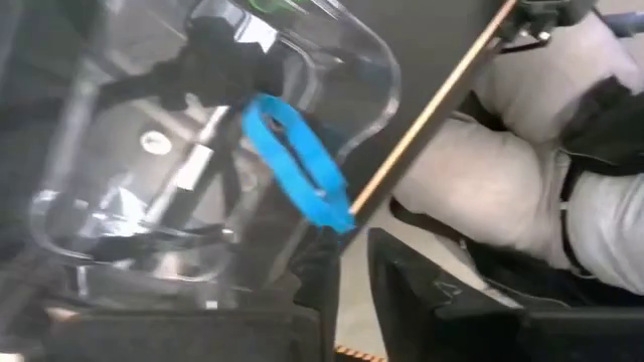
> What is the depth value of point (184, 199)? Report lengths in cm. Leave out the unit.
26.8
> Point (579, 131) — depth? Report lengths in cm. Leave out the unit.
48.5
> When you look at this picture and think about how far things are from the camera, which would you say is nearer, point (269, 195) or point (48, 74)?
point (48, 74)
> What distance is there between point (81, 63) and point (48, 74)? Report lengths in cm. Leave out the unit.
2.1
